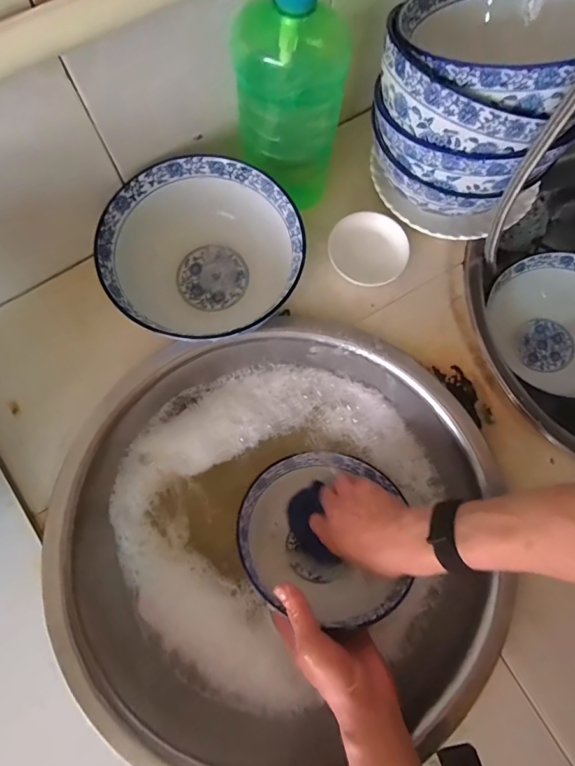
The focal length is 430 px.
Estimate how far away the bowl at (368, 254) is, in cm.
50.3
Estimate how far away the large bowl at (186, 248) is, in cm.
45.3
